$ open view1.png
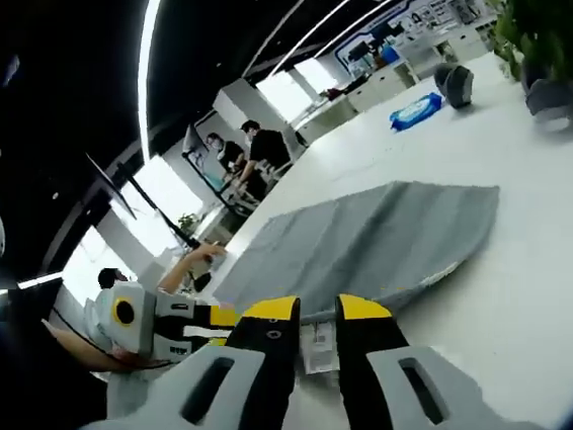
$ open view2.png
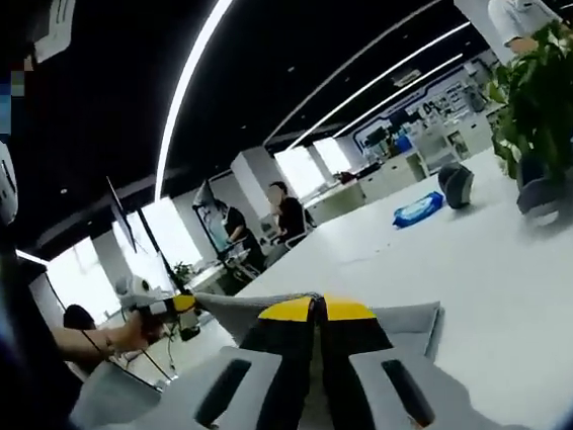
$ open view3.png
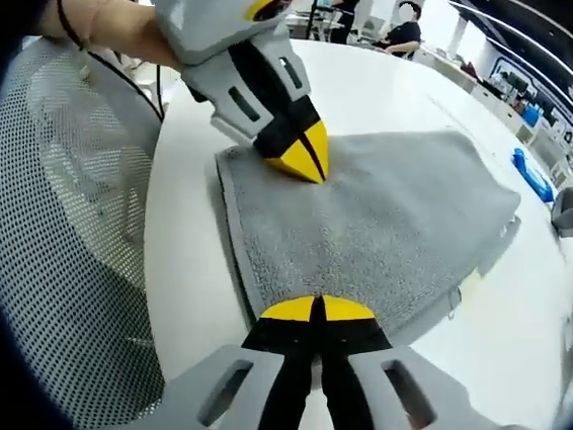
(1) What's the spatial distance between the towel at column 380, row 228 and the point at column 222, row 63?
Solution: roughly 0.16 m
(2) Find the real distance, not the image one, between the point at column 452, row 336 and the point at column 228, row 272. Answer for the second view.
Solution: roughly 2.45 m
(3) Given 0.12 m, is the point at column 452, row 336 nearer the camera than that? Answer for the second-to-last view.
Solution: no
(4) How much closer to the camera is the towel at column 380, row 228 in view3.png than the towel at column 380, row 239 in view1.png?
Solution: 0.14 m
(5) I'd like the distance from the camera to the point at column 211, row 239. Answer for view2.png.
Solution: roughly 2.15 m
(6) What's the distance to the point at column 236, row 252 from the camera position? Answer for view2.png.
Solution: roughly 2.58 m
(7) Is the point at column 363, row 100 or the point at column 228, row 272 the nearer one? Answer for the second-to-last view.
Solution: the point at column 228, row 272
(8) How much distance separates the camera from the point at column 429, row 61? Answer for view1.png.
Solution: roughly 1.59 m
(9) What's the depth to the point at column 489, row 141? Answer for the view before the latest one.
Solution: roughly 1.48 m
